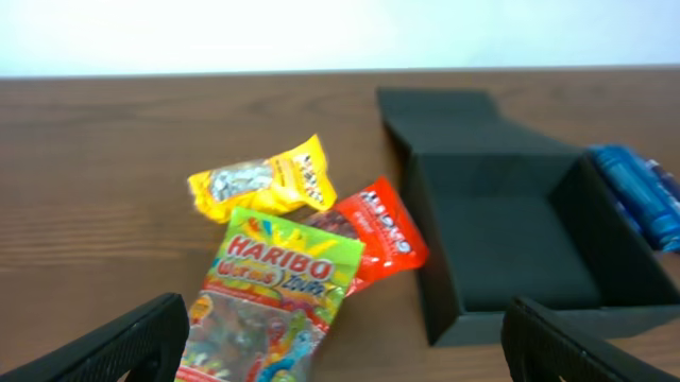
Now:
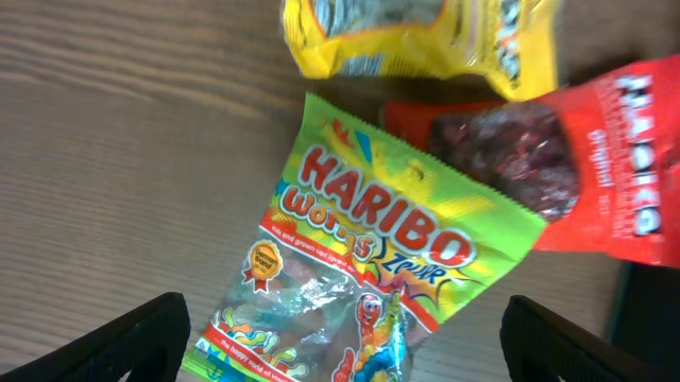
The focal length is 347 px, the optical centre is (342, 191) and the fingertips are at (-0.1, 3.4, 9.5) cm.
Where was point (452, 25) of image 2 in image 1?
[280, 183]
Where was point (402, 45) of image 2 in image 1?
[260, 197]
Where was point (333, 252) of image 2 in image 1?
[246, 290]
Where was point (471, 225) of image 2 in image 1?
[329, 255]
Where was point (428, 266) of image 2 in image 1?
[312, 282]
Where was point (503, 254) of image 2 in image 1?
[348, 265]
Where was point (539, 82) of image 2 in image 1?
[331, 200]
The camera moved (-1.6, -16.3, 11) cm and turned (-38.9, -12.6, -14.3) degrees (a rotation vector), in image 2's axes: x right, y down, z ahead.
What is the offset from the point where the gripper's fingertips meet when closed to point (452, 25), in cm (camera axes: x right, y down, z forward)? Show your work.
Match in image 1: (280, 183)
Lens distortion: small
Corrected for the turn = (280, 183) rotated by (38.9, 12.6, 14.3) degrees = (394, -109)
Shift in y = -109 − 25 = -134 px
Pixels from centre = -109 − 191 = -300 px
Depth = (focal length × move down − pixels from centre × move ahead) ÷ shift = (347 × (-16.3) − (-300) × 11) ÷ (-134) = (-5656.1 − (-3300)) ÷ (-134) = -2356.1 ÷ (-134) = 17.6 cm
Right of the camera = (x − centre x) × depth ÷ focal length = (452 − 342) × 17.6 ÷ 347 = 5.6 cm
Down from the camera = (y − centre y) × depth ÷ focal length = (25 − 191) × 17.6 ÷ 347 = -8.4 cm
From the fingertips = (right, down, depth) − fingertips = (5.6, -8.4, 17.6) − (-0.1, 3.4, 9.5) = (5.7, -11.8, 8.1) cm
Is that point where the fingertips would close? no
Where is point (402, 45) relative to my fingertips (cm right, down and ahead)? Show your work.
Match in image 1: (260, 197)
Lens distortion: small
Corrected for the turn = (260, 197) rotated by (38.9, 12.6, 14.3) degrees = (365, -91)
Shift in y = -91 − 45 = -136 px
Pixels from centre = -91 − 191 = -282 px
Depth = (focal length × move down − pixels from centre × move ahead) ÷ shift = (347 × (-16.3) − (-282) × 11) ÷ (-136) = (-5656.1 − (-3102)) ÷ (-136) = -2554.1 ÷ (-136) = 18.8 cm
Right of the camera = (x − centre x) × depth ÷ focal length = (402 − 342) × 18.8 ÷ 347 = 3.3 cm
Down from the camera = (y − centre y) × depth ÷ focal length = (45 − 191) × 18.8 ÷ 347 = -7.9 cm
From the fingertips = (right, down, depth) − fingertips = (3.3, -7.9, 18.8) − (-0.1, 3.4, 9.5) = (3.4, -11.3, 9.3) cm
Is that point where the fingertips would close? no
